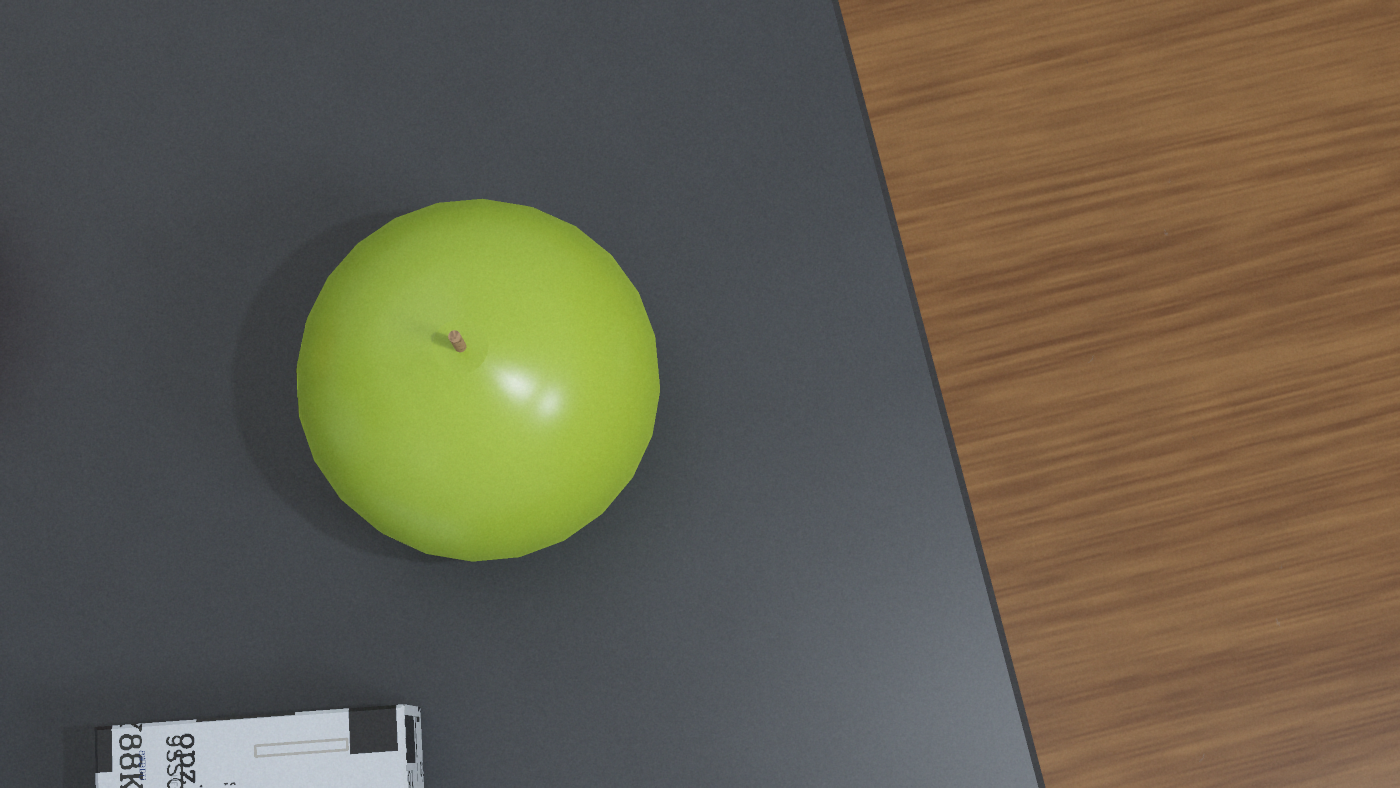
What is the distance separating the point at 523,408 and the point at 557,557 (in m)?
0.08

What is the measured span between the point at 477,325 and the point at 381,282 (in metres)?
0.02

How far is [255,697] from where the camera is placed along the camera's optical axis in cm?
47.5

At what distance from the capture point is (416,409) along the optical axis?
0.41 m

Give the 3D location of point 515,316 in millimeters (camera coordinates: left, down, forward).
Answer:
(38, -16, 417)

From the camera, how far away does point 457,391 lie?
1.355ft

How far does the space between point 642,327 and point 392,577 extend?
9.5 cm

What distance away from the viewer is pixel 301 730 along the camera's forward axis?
44.6 centimetres

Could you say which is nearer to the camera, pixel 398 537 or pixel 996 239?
pixel 398 537

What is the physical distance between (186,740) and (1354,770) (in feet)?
3.29

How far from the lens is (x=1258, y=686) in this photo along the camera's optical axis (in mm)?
1290

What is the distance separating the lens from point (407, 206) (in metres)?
0.50

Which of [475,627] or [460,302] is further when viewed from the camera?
[475,627]

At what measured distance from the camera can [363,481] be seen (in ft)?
1.39

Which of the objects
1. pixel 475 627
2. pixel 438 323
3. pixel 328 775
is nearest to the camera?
pixel 438 323

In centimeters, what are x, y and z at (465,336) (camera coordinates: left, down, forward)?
(4.8, -1.2, 41.4)

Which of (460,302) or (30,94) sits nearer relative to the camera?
(460,302)

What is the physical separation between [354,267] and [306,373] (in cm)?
2.5

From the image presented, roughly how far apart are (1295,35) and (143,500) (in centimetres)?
107.2

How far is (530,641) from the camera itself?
47.7 cm

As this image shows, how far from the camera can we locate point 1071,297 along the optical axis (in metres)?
1.34

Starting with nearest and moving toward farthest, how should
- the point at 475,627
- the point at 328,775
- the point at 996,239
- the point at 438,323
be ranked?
the point at 438,323 < the point at 328,775 < the point at 475,627 < the point at 996,239

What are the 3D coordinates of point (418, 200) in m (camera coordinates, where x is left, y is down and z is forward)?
(0.070, -0.048, 0.497)
